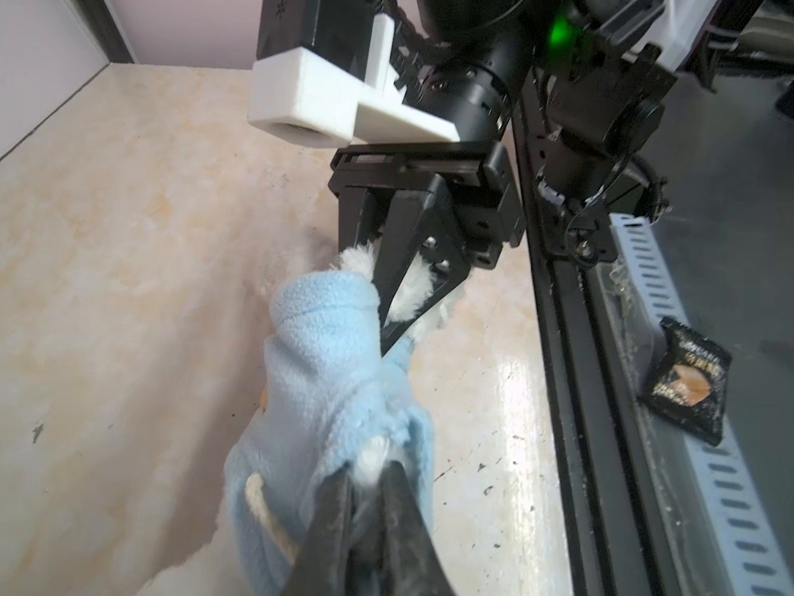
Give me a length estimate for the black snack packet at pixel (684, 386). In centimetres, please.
Approximately 7.5 cm.
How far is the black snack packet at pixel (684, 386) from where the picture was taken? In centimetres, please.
The camera is 26.7 cm from the black snack packet at pixel (684, 386).
